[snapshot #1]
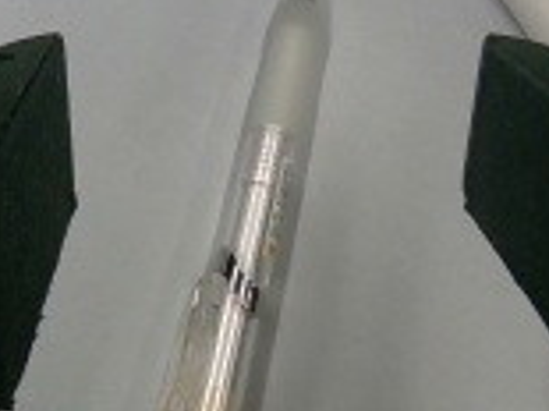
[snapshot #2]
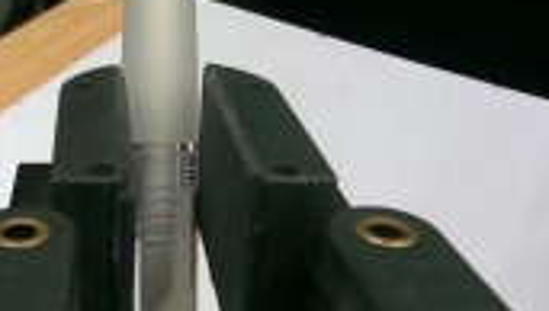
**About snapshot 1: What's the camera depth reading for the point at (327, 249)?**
About 17.4 cm

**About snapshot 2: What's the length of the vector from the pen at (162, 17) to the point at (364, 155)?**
About 33.2 cm

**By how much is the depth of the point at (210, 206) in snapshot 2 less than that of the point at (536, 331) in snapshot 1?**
6.4 cm

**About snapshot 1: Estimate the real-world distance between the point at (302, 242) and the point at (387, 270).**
About 1.9 cm

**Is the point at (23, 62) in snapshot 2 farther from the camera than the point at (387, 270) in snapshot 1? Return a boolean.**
True

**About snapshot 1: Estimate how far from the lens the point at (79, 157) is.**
About 18.2 cm

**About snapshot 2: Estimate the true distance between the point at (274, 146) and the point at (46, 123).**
About 37.1 cm

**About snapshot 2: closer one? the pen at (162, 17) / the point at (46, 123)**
The pen at (162, 17)

